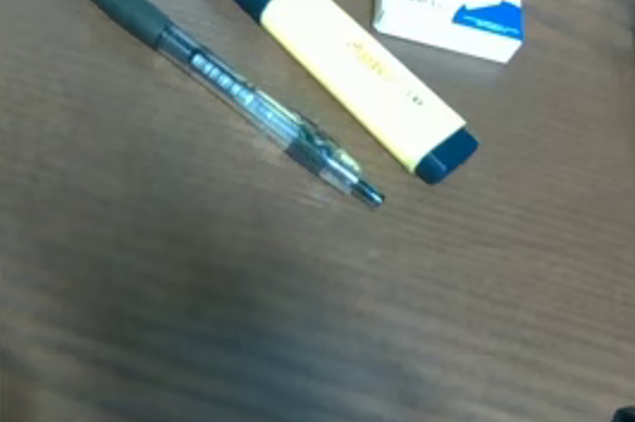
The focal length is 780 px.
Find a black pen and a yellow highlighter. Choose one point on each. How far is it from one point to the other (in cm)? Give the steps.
Black pen: pixel (137, 15), depth ≈ 25.5 cm
Yellow highlighter: pixel (359, 70), depth ≈ 25.5 cm
Gap across the image ≈ 7.5 cm
Depth gap = 25.5 − 25.5 = 0.0 cm
Distance = √(gap across the image² + depth gap²) = √(7.5² + 0.0²) = 7.5 cm
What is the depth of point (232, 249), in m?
0.23
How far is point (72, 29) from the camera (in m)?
0.26
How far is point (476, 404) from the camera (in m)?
0.21
